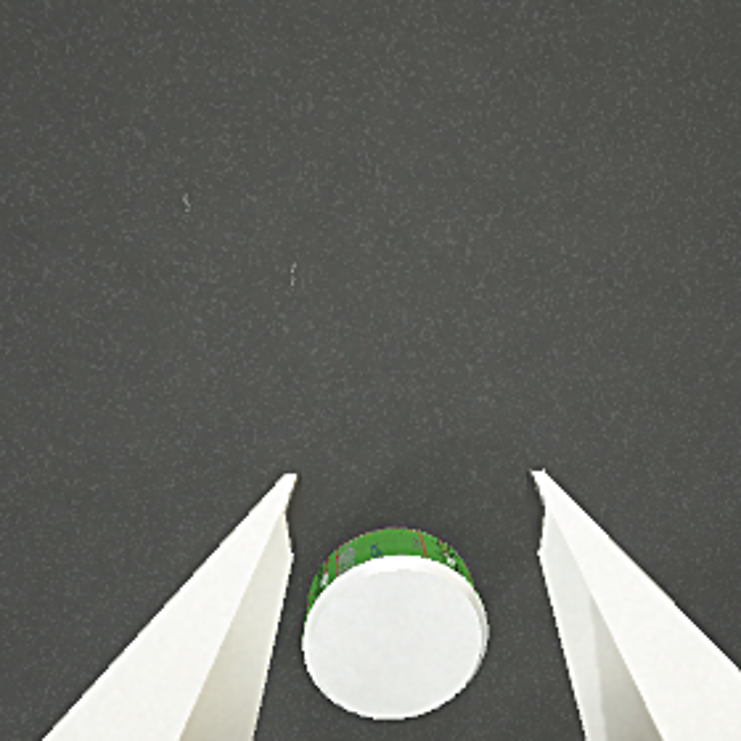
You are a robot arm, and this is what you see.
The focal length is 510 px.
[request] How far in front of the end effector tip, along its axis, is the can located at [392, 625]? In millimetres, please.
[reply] The can located at [392, 625] is 30 millimetres ahead.
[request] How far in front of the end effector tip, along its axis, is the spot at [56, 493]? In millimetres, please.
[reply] The spot at [56, 493] is 62 millimetres ahead.
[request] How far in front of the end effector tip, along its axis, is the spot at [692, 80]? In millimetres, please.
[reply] The spot at [692, 80] is 137 millimetres ahead.
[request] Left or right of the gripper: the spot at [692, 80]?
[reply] My answer: right.
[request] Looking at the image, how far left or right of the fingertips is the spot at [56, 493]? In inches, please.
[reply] That's 6.4 inches left.
